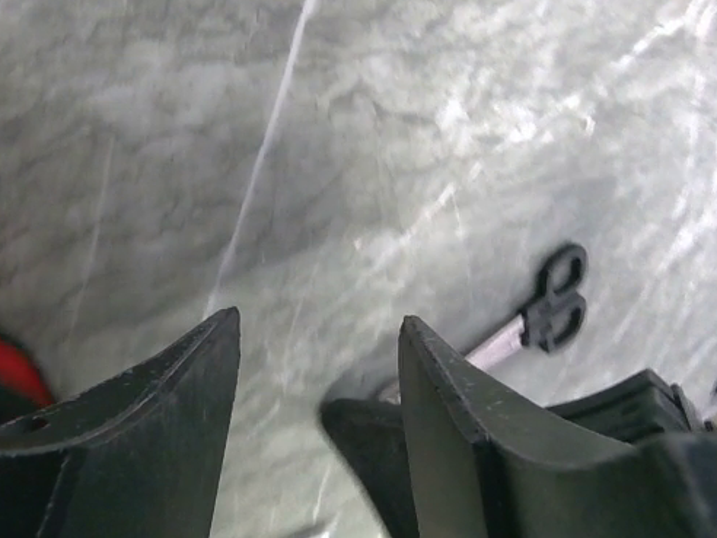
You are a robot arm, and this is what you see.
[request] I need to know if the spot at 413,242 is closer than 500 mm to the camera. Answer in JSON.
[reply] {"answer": true}
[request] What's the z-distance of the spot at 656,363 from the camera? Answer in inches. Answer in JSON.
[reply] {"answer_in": 16.2}
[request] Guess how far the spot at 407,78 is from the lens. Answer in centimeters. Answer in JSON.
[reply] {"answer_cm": 19.1}
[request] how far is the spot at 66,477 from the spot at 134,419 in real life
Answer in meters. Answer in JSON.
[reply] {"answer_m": 0.022}
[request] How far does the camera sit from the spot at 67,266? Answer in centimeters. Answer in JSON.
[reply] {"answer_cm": 15.0}
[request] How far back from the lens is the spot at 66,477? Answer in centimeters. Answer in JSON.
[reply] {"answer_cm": 5.6}
